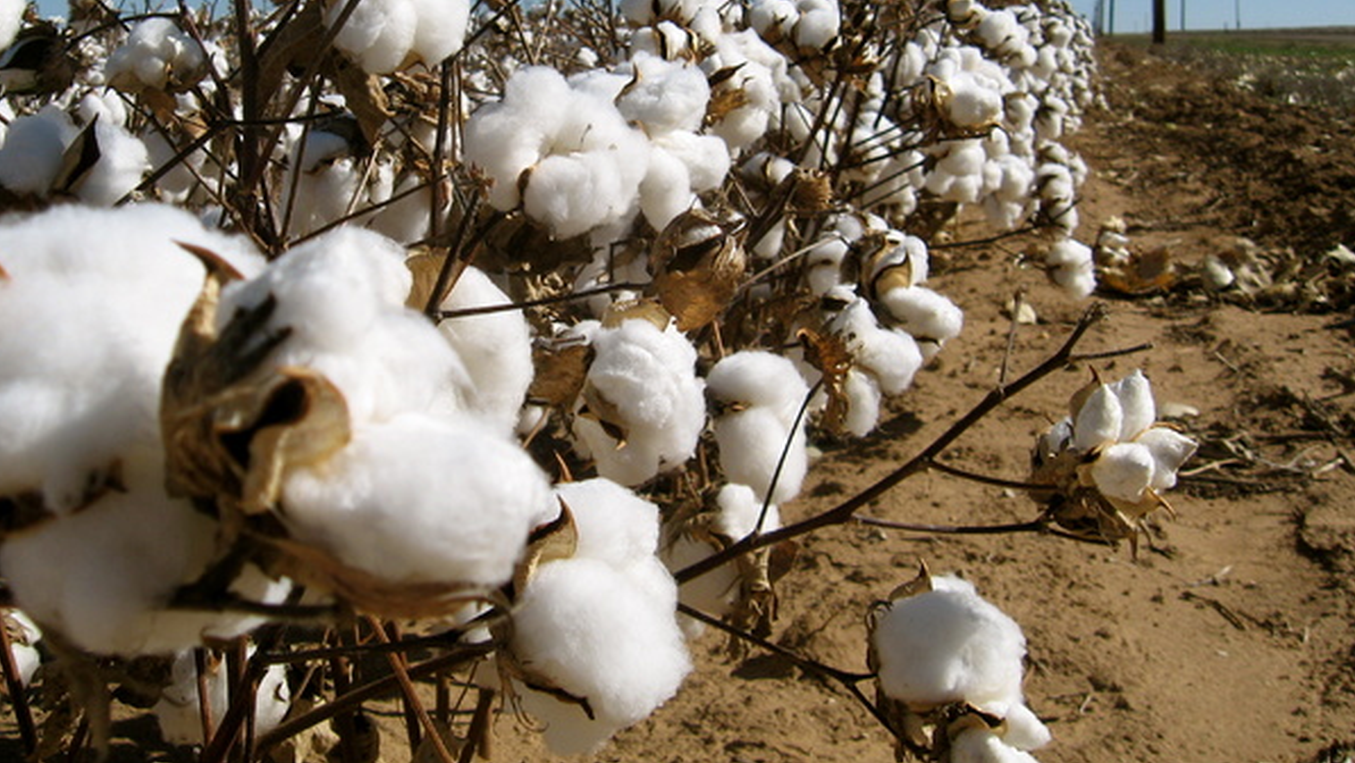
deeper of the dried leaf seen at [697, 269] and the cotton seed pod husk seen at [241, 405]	the dried leaf
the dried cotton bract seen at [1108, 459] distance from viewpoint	0.531 m
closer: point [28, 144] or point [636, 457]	point [28, 144]
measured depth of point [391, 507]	0.253 m
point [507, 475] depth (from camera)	0.260 m
